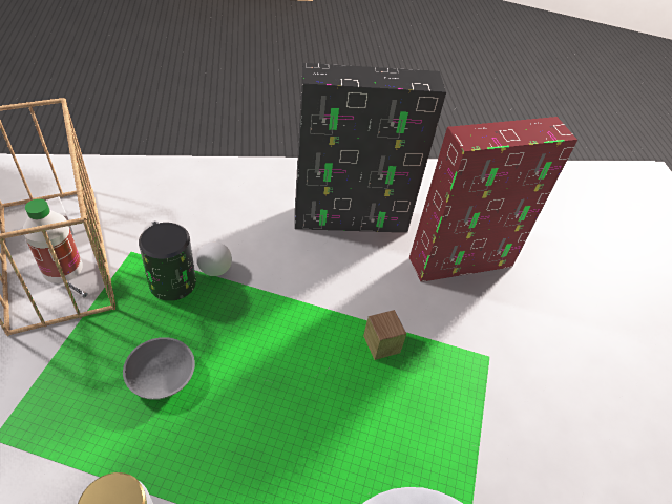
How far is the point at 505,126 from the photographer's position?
2.638 ft

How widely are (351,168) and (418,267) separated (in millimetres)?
205

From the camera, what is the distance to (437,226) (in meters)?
0.868

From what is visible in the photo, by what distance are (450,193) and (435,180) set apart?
50 mm

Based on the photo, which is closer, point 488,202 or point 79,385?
point 79,385

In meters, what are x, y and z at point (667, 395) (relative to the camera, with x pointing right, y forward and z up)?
(0.509, 0.862, -0.220)

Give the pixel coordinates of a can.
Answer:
[168,260]

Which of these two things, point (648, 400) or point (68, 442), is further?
point (648, 400)

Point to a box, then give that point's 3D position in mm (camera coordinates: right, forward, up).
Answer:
[487,194], at (226, 837, 85)

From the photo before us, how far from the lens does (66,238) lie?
84.9 centimetres

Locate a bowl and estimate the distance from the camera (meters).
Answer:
(159, 368), 0.807 meters

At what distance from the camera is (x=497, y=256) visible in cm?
97.0

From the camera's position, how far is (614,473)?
77.2 cm

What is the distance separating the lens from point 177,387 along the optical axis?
783 mm

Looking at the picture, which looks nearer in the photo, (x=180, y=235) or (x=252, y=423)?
(x=252, y=423)

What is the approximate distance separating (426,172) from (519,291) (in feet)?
1.074

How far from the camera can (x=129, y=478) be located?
1.870ft

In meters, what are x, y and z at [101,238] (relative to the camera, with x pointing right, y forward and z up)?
(-0.393, 0.941, 0.022)

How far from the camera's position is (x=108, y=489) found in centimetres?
56.1

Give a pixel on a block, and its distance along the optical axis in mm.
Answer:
(384, 334), 820 mm

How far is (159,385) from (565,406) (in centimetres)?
59.2
